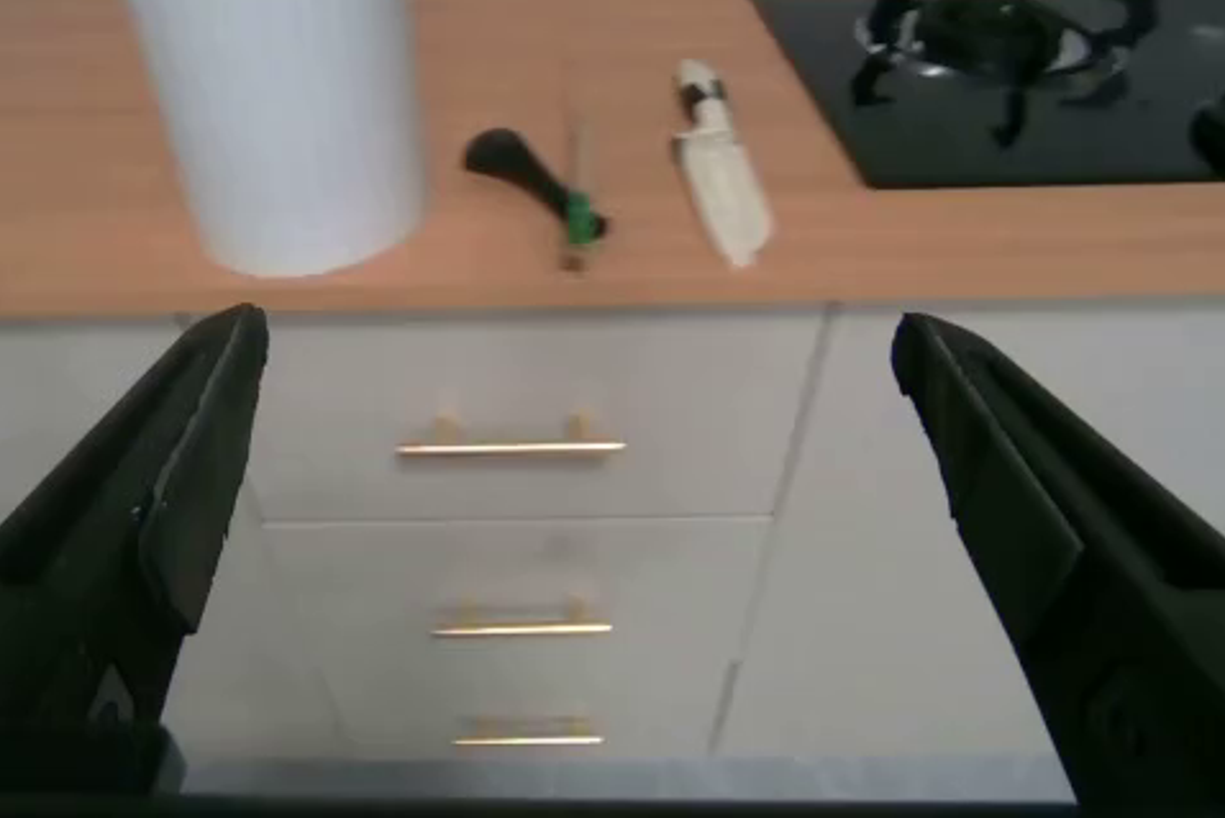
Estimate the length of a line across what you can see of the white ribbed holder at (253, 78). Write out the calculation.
Real size: about 12.8 cm
Edge pixels: (158, 92), (412, 57)
Apparent size = sqrt((412 - 158)^2 + (92 - 57)^2) = 256 px
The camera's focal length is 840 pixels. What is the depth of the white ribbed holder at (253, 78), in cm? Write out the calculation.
Depth = focal length * real size / apparent size = 840 * 12.8 / 256 = 42.0 cm
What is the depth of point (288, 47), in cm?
38.6
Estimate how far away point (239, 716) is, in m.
0.88
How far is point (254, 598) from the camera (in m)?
0.70
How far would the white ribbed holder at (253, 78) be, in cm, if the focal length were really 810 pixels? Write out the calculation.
Depth = focal length * real size / apparent size = 810 * 12.8 / 256 = 40.5 cm
